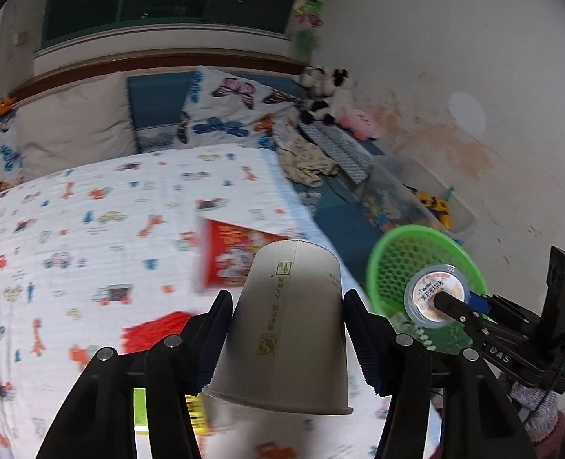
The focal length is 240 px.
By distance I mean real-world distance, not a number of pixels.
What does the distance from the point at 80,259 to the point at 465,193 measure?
116.9 centimetres

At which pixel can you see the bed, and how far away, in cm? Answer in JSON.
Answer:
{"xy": [91, 221], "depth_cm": 29.5}

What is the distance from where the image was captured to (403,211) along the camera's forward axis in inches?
30.46

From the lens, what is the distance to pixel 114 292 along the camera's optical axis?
0.774 feet

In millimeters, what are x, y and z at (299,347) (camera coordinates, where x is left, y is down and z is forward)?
(-7, 47, 88)

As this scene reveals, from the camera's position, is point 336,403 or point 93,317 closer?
point 336,403

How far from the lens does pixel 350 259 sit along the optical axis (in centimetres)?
77.9

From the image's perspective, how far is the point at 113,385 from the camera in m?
0.048

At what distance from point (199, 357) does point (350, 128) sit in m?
1.242

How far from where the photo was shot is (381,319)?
0.089 metres

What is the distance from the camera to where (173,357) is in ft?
0.216

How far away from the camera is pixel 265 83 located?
112.2 centimetres

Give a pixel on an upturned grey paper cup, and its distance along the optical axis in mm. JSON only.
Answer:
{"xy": [287, 327], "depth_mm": 94}

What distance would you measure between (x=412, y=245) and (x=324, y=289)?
0.393 m

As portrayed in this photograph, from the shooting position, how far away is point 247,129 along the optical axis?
1.054 metres

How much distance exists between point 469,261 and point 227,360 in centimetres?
47.6

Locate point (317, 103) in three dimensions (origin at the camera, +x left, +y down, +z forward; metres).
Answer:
(-0.190, -0.699, 1.201)

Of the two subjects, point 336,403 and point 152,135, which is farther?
point 152,135

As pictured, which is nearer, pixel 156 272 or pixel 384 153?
pixel 156 272
